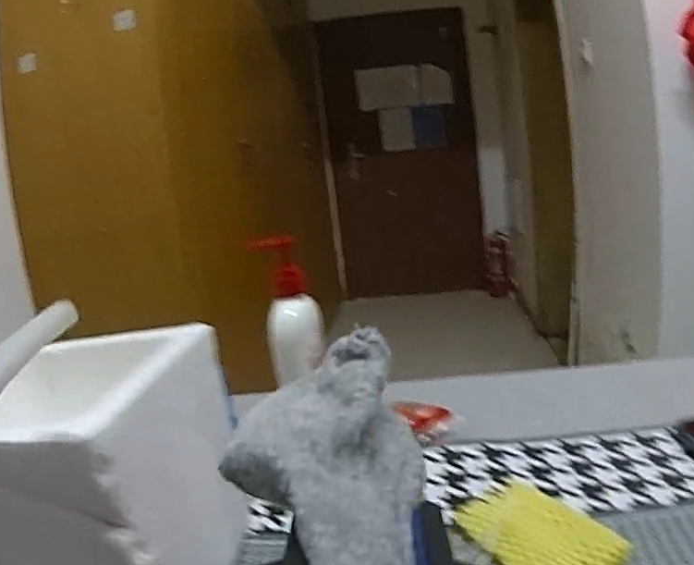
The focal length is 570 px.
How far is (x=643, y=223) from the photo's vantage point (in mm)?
1383

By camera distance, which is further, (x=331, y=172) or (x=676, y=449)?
(x=331, y=172)

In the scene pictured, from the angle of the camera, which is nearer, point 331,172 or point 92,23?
point 92,23

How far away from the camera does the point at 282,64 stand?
286.7cm

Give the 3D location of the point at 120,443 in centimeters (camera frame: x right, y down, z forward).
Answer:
(-10.8, 7.3, 24.5)

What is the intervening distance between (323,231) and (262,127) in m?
1.346

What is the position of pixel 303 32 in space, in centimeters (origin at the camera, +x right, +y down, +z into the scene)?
(-28.8, -164.6, 345.8)

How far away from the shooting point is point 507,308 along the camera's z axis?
3.498 meters

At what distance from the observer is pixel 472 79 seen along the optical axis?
3.716 m

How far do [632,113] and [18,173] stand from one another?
1818 mm

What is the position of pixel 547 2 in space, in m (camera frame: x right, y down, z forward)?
(0.958, -1.426, 2.446)

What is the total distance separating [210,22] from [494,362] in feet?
6.463

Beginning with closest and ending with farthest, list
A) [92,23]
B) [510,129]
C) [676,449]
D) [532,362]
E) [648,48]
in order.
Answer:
[676,449], [648,48], [92,23], [532,362], [510,129]

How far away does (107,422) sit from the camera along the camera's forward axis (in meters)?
0.239

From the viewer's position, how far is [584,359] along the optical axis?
6.836 ft

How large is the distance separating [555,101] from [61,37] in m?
2.208

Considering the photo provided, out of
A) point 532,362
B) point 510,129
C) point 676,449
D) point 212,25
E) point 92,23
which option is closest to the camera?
point 676,449

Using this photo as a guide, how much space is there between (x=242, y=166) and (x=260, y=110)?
1.361 ft

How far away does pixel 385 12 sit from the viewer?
3684mm

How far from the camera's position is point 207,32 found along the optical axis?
1.809 meters

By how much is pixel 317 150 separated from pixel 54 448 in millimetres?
3601

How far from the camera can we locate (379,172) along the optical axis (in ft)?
12.945

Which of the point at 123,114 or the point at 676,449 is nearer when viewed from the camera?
the point at 676,449
